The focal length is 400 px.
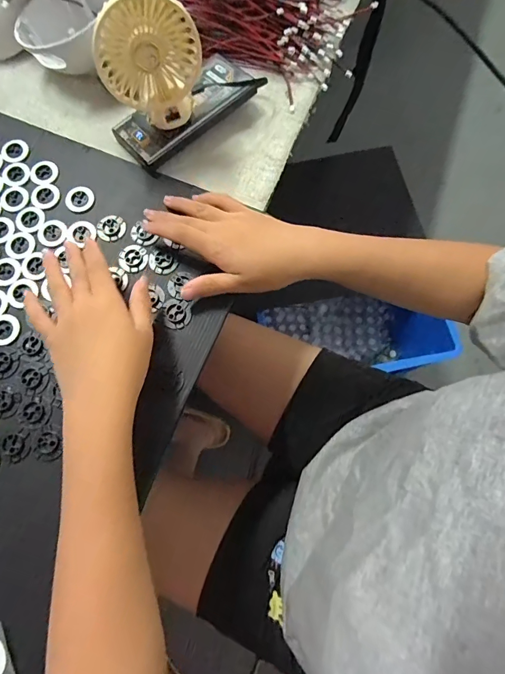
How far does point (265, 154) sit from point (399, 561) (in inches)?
14.71

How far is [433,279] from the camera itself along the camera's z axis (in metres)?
0.38

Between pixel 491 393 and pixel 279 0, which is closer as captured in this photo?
pixel 491 393

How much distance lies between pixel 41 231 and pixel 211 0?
1.037 feet

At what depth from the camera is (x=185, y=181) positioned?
0.40 metres

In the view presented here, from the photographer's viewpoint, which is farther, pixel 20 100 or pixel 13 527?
pixel 20 100

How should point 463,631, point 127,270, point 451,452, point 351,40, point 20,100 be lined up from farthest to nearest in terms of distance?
point 351,40, point 20,100, point 127,270, point 451,452, point 463,631

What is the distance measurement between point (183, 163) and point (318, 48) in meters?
0.21

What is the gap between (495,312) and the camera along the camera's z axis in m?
0.36

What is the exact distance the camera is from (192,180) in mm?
398

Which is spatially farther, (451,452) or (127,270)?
(127,270)

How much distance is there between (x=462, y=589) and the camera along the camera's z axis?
9.39 inches

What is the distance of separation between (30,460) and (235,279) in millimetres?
224

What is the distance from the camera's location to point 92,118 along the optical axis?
413mm

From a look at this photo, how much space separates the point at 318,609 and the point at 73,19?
1.999 ft

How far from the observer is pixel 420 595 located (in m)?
0.25

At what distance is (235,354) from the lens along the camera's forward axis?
22.19 inches

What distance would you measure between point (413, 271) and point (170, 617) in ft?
1.64

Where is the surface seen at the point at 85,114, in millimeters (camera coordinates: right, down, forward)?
(-188, -249, 415)

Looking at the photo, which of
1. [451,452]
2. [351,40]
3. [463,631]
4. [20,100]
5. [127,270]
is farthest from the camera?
[351,40]

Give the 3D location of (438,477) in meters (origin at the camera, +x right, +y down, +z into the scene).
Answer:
(0.119, 0.090, 0.285)

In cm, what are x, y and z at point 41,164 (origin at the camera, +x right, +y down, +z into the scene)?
(-21.9, -18.0, 38.4)

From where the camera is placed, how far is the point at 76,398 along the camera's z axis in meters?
0.28
